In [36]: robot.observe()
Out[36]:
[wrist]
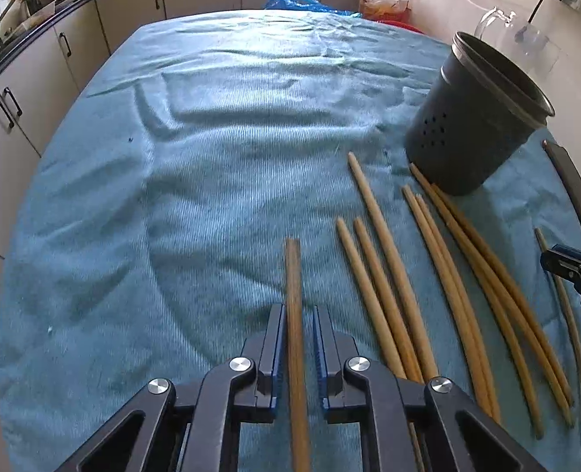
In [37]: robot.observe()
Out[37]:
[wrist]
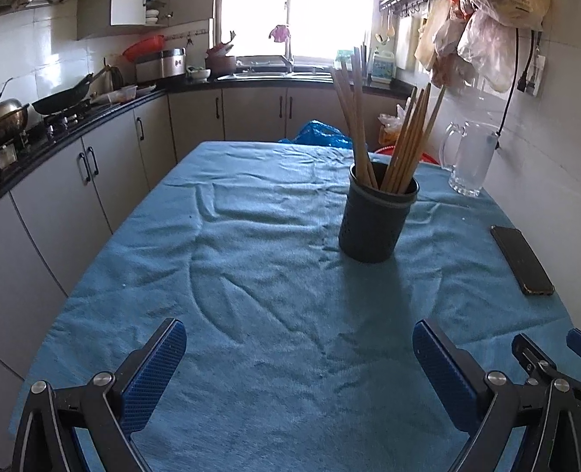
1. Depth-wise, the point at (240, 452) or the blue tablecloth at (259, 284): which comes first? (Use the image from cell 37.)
the point at (240, 452)
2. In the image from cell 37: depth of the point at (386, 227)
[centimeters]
28.7 cm
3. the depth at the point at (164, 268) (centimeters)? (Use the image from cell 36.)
13.4 cm
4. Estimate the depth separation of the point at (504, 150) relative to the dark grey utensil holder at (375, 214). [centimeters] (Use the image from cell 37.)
29.0 cm
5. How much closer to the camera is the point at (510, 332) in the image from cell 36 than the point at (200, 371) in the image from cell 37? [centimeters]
8.0 cm
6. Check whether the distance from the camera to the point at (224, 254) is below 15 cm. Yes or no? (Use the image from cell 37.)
no
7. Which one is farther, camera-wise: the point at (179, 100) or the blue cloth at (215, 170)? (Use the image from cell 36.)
the point at (179, 100)
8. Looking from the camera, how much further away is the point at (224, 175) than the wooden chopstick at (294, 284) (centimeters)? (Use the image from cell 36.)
3.0 cm
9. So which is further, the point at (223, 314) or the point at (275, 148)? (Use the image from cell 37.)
the point at (275, 148)
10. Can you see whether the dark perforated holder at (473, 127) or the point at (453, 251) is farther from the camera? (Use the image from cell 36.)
the point at (453, 251)
